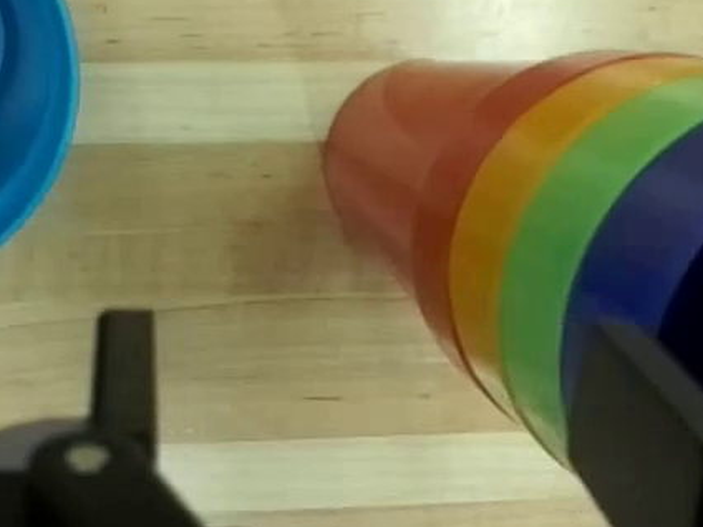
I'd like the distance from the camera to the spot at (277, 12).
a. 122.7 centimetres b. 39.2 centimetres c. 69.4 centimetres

b

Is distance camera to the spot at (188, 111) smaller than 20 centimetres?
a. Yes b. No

b

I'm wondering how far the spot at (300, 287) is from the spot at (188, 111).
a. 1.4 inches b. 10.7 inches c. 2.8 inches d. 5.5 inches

c

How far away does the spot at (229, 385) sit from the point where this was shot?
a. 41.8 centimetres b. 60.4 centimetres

a

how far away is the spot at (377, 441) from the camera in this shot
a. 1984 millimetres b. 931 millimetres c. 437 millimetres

c

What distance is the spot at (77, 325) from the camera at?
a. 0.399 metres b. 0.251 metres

a

